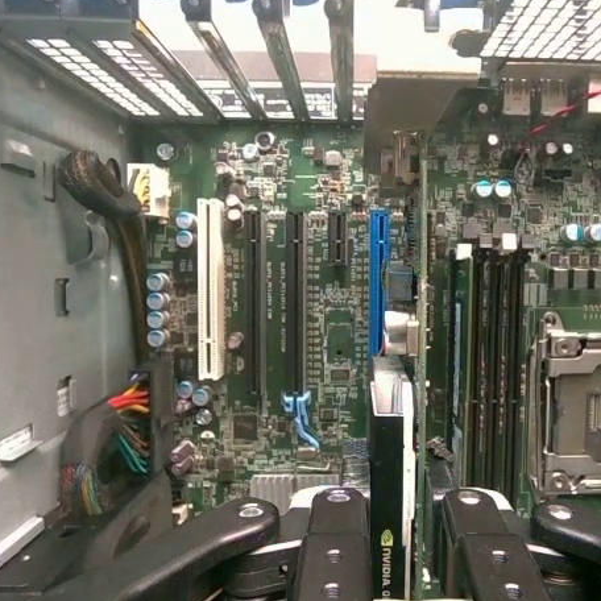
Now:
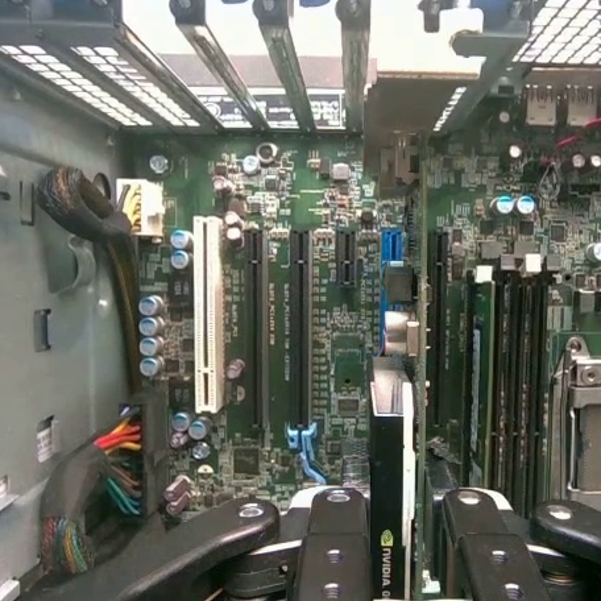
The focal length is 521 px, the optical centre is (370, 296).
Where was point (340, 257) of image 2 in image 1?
[332, 237]
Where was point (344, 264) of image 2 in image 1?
[336, 243]
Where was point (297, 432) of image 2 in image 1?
[292, 399]
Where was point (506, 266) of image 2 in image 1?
[484, 245]
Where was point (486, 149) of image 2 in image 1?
[467, 138]
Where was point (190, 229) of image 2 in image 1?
[194, 211]
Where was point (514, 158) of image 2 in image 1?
[493, 146]
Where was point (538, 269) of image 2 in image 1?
[514, 247]
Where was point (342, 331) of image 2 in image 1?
[334, 306]
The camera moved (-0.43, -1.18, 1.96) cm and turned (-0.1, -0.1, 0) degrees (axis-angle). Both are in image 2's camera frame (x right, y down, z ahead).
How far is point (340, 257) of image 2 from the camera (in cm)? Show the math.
Match in image 1: (332, 237)
Lens distortion: small
Corrected for the turn = (332, 237) rotated by (0.1, 0.1, 0) degrees = (333, 236)
Disparity in y = 236 − 257 = -21 px
Pixels from centre = 236 − 296 = -60 px
Depth = (focal length × move down − pixels from centre × move ahead) / disparity = (521 × (-1.18) − (-60) × 1.96) / (-21) = (-614.78 − (-117.6)) / (-21) = -497.18 / (-21) = 23.7 cm
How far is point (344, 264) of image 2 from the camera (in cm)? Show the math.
Match in image 1: (336, 243)
Lens distortion: small
Corrected for the turn = (336, 243) rotated by (0.1, 0.1, 0) degrees = (337, 242)
Disparity in y = 242 − 264 = -22 px
Pixels from centre = 242 − 296 = -54 px
Depth = (focal length × move down − pixels from centre × move ahead) / disparity = (521 × (-1.18) − (-54) × 1.96) / (-22) = (-614.78 − (-105.84)) / (-22) = -508.94 / (-22) = 23.1 cm
